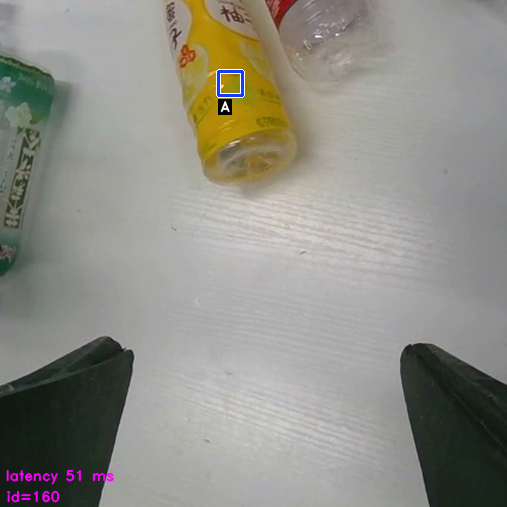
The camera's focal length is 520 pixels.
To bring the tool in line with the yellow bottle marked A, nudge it left.
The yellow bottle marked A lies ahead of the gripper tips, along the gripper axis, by 23.0 cm.
